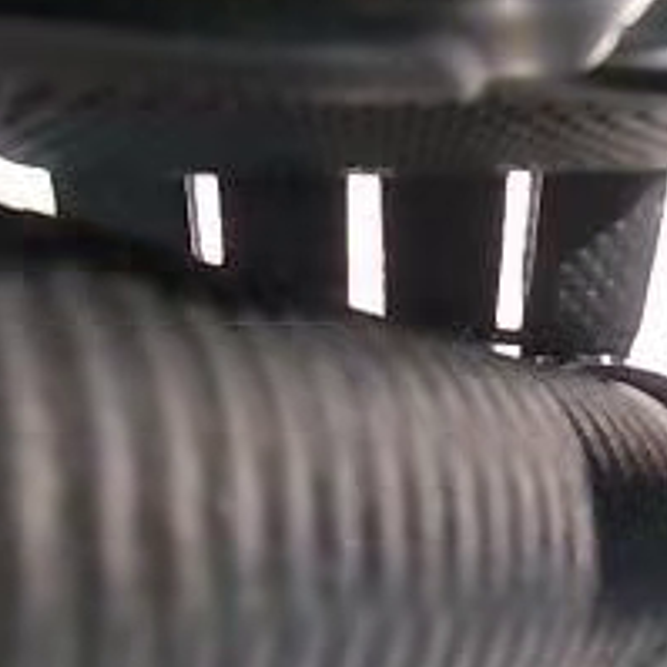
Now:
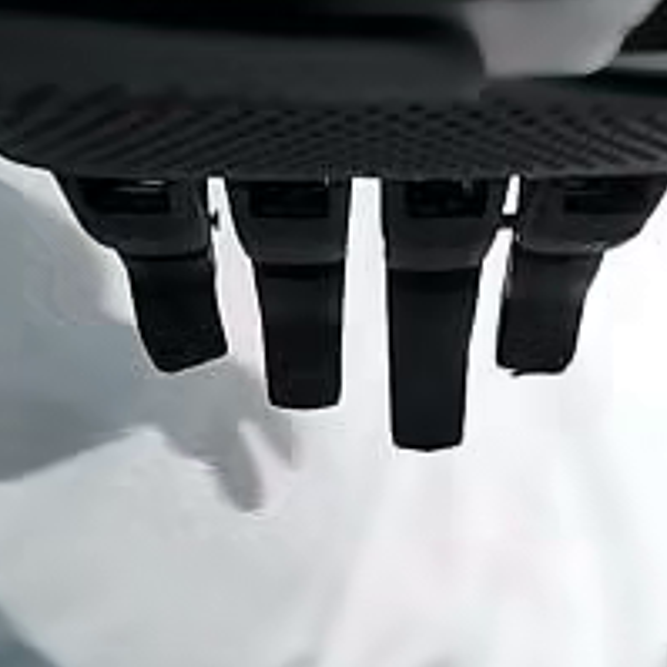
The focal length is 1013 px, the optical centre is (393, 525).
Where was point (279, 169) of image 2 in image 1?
on the gripper
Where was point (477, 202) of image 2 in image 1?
on the gripper
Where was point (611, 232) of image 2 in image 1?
on the gripper
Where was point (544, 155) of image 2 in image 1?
on the gripper
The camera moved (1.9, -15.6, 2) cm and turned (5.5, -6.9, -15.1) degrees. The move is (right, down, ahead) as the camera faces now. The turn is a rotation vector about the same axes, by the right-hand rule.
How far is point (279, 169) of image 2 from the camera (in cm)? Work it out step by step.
Same point in image 1: it moves with the camera, so can't triangulate
Estimated depth ≈ 8.0 cm
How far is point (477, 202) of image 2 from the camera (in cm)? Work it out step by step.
Same point in image 1: it moves with the camera, so can't triangulate
Estimated depth ≈ 11.6 cm
